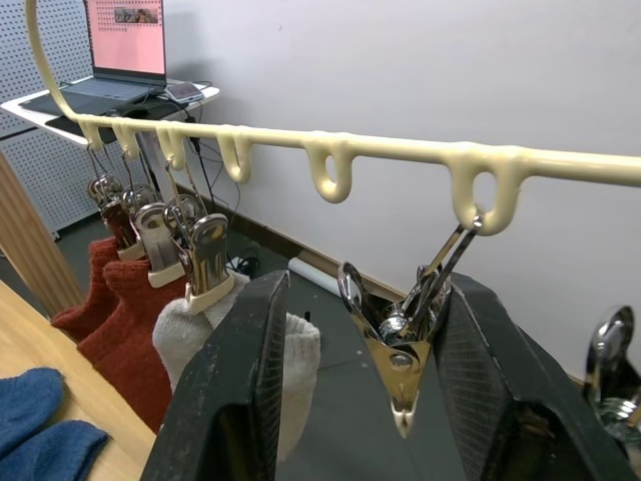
Of the point at (x=483, y=65) and the point at (x=274, y=285), the more distant from the viewpoint is the point at (x=483, y=65).
From the lens, the point at (x=555, y=19) is about 23.8 in away.
The nearer to the camera, of the point at (x=241, y=301) and the point at (x=415, y=23), is the point at (x=241, y=301).
From the look of it, the point at (x=247, y=338) is 2.8 in from the camera.
Between the point at (x=241, y=301) and the point at (x=312, y=259), the distance is 49.6 in.
From the look of it, the point at (x=312, y=259) is 52.7 in from the camera.
The direct distance between the point at (x=274, y=285) and the point at (x=555, y=19) works out to 28.7 in.
